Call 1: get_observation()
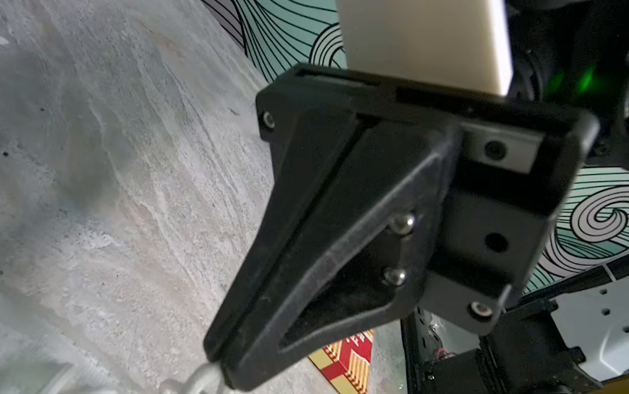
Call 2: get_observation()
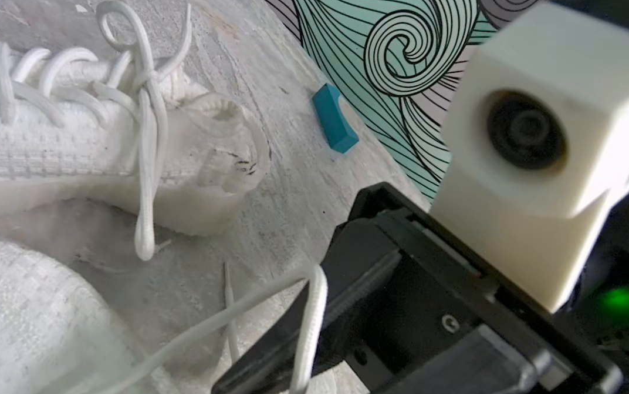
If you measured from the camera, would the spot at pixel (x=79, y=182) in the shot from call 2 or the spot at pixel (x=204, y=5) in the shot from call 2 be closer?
The spot at pixel (x=79, y=182) in the shot from call 2 sits closer.
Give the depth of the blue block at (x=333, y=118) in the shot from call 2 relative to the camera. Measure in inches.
Roughly 19.5 inches.
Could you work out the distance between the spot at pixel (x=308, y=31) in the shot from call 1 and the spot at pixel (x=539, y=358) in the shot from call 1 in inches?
About 18.5 inches, straight-line.
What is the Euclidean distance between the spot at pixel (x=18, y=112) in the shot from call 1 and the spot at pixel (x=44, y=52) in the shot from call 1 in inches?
Roughly 2.5 inches.
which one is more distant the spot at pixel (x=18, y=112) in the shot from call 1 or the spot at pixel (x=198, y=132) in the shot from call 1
Looks like the spot at pixel (x=198, y=132) in the shot from call 1.
